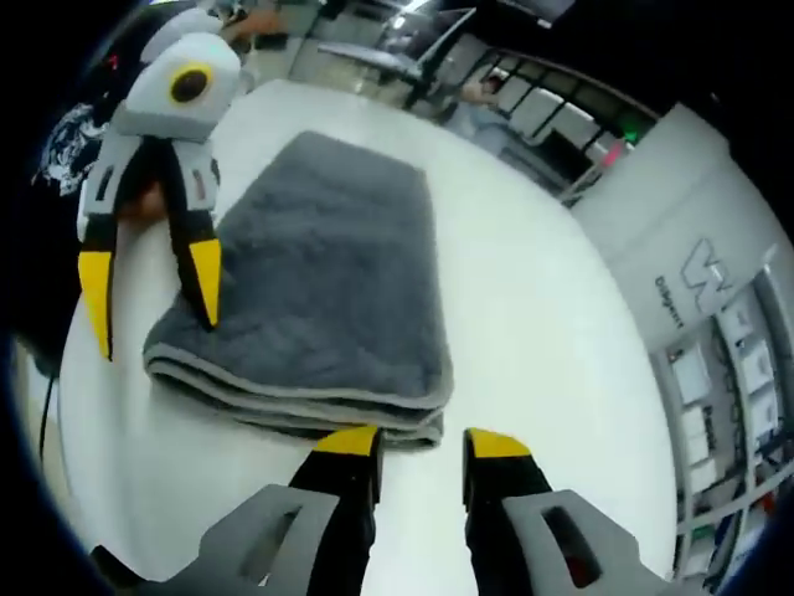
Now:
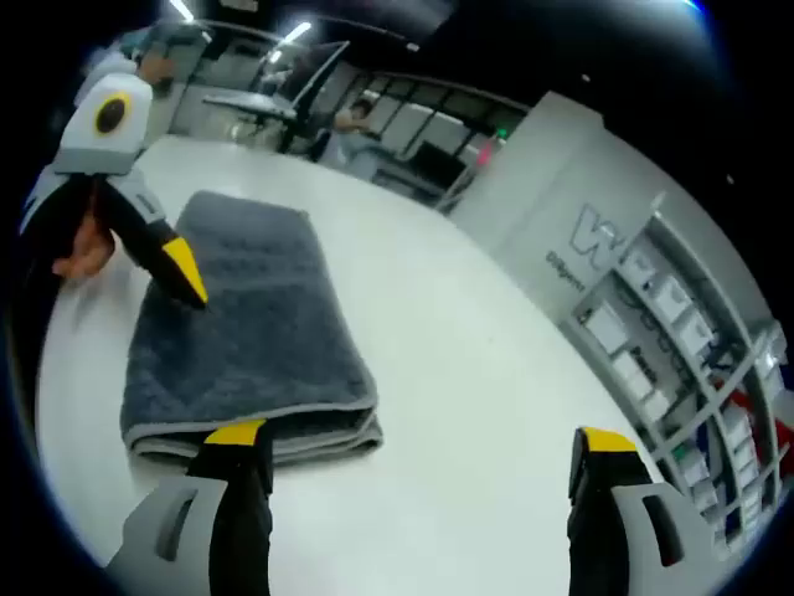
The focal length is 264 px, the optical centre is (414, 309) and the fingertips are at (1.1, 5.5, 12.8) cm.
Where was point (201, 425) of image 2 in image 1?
[232, 374]
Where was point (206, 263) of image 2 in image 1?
[300, 200]
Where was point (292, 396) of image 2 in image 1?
[353, 370]
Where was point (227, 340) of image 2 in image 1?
[297, 286]
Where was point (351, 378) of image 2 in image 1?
[427, 364]
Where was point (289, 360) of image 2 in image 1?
[362, 326]
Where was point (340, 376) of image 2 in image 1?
[415, 359]
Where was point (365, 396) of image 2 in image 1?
[435, 392]
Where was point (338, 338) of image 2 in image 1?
[425, 310]
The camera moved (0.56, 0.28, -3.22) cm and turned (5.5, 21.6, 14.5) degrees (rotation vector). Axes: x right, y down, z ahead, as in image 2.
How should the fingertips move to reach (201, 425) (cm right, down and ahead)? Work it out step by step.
Same point in image 1: (232, 374)
Lens distortion: too large to triangulate
Depth by eye ≈ 8.9 cm
Right of the camera ≈ -10.5 cm
Down from the camera ≈ 5.7 cm
From the fingertips = (right, down, depth) - fingertips = (-10.5, 5.7, 8.9) - (1.1, 5.5, 12.8) = (-11.6, 0.2, -3.9) cm
Between the fingers? no
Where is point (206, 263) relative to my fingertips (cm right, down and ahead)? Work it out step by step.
Same point in image 1: (300, 200)
Lens distortion: too large to triangulate
Depth by eye ≈ 17.3 cm
Right of the camera ≈ -18.0 cm
Down from the camera ≈ -4.0 cm
From the fingertips = (right, down, depth) - fingertips = (-18.0, -4.0, 17.3) - (1.1, 5.5, 12.8) = (-19.1, -9.5, 4.5) cm
Between the fingers? no
